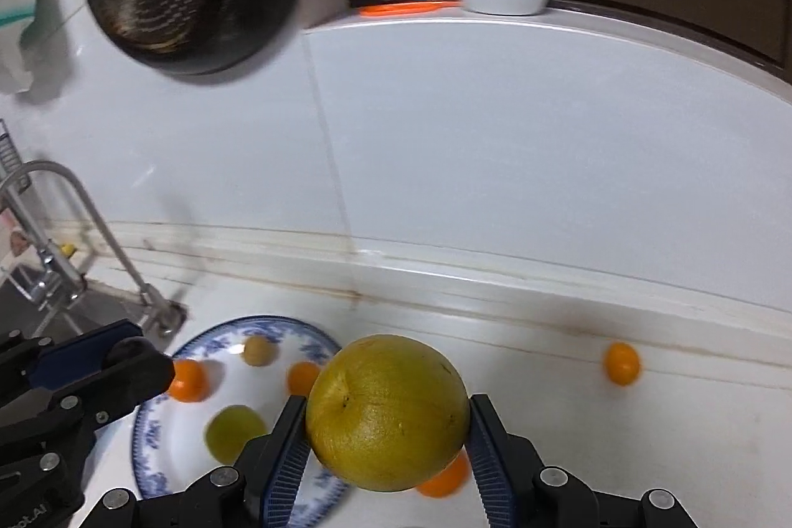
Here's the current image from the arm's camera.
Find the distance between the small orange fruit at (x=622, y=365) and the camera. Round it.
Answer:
The small orange fruit at (x=622, y=365) has a depth from the camera of 26 cm.
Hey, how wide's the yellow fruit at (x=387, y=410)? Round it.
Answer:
The estimated width of the yellow fruit at (x=387, y=410) is 4 cm.
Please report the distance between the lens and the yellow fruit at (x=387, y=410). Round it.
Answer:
The yellow fruit at (x=387, y=410) lies at roughly 10 cm from the camera.
